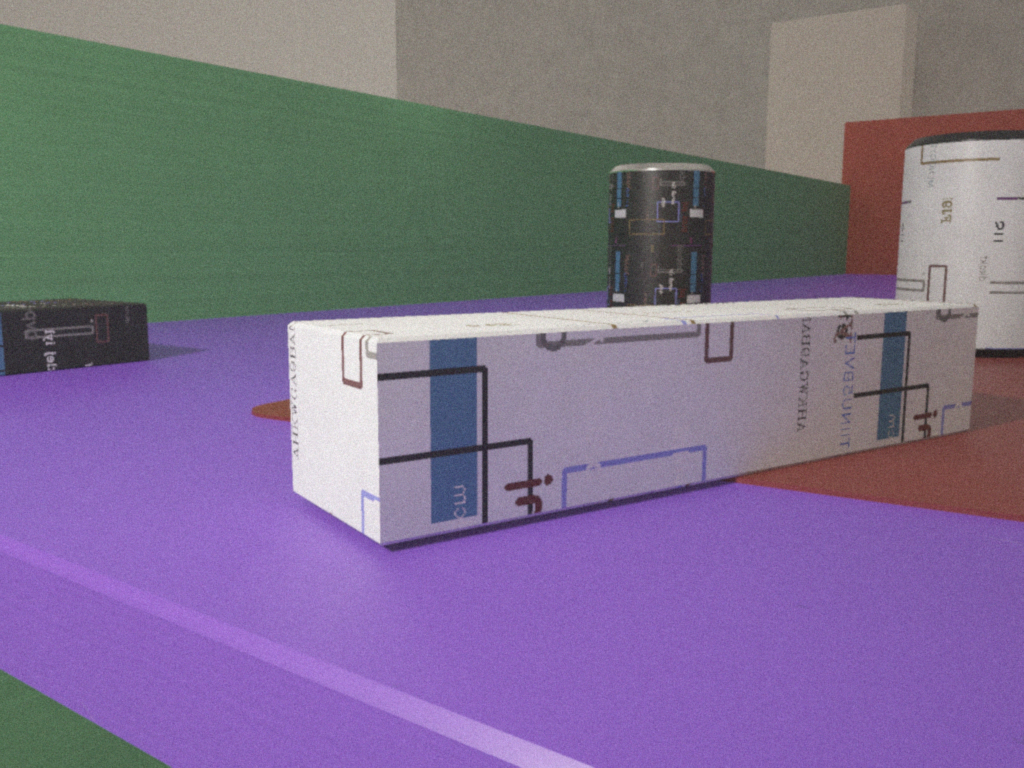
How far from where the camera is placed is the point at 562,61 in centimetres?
426.5

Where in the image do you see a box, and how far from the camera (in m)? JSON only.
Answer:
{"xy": [606, 402], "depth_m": 0.190}

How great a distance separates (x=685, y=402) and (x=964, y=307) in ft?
0.363

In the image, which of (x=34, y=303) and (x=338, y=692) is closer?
(x=338, y=692)

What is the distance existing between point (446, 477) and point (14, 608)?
8.5cm

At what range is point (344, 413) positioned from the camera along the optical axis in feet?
0.566

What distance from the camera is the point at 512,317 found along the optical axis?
0.207 m

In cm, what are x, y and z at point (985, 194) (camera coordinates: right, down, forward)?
(22.9, -9.1, 44.0)

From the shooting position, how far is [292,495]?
20.3 cm

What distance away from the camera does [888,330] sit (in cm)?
24.1

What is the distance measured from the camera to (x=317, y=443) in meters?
0.185

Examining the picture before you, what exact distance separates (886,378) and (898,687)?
0.471ft

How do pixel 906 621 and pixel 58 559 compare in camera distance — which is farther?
pixel 58 559

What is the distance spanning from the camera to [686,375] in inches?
7.94

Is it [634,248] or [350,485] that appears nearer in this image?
[350,485]

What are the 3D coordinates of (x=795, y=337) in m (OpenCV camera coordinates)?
(0.069, -0.011, 0.221)

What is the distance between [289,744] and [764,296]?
0.992 m

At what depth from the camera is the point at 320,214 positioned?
30.73 inches
